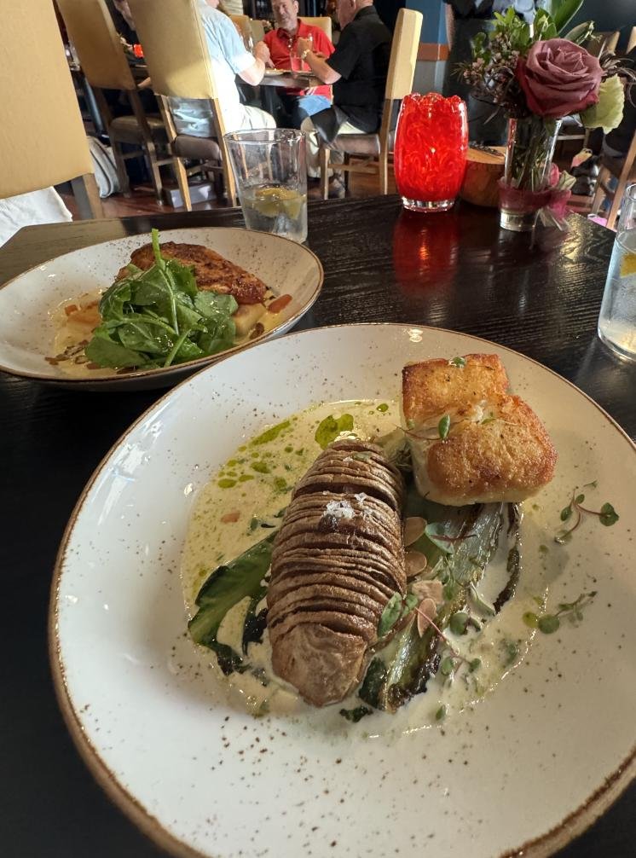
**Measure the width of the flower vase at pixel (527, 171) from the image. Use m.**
0.049

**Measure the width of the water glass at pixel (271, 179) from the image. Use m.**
0.071

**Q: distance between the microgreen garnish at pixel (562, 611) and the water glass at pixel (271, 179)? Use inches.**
19.9

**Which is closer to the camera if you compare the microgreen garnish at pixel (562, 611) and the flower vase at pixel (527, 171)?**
microgreen garnish

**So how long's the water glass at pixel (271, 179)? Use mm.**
110

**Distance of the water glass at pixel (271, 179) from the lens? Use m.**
0.642

